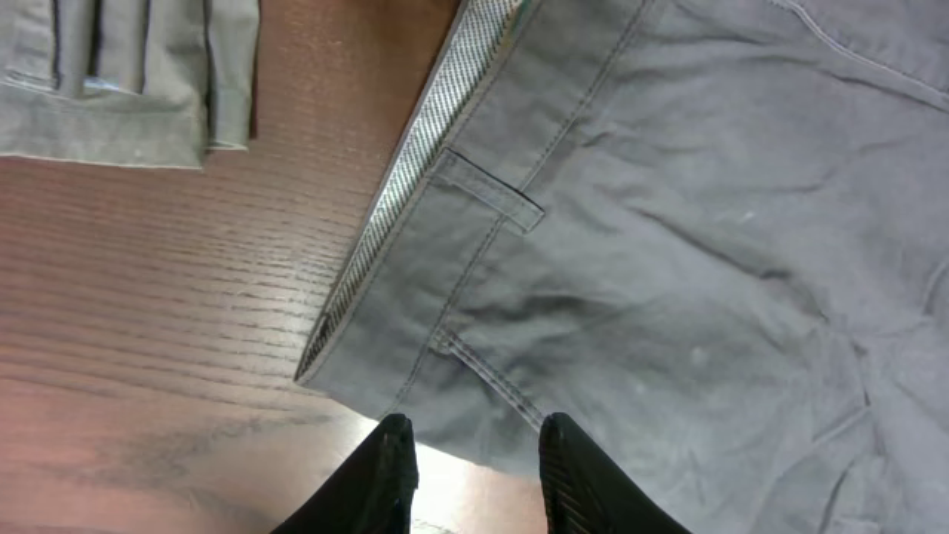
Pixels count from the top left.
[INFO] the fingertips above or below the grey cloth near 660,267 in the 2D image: below
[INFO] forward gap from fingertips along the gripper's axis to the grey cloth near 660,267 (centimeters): 13.1
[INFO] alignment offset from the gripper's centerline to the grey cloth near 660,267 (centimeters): 8.5 to the right and 2.7 down
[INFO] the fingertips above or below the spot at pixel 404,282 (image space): below
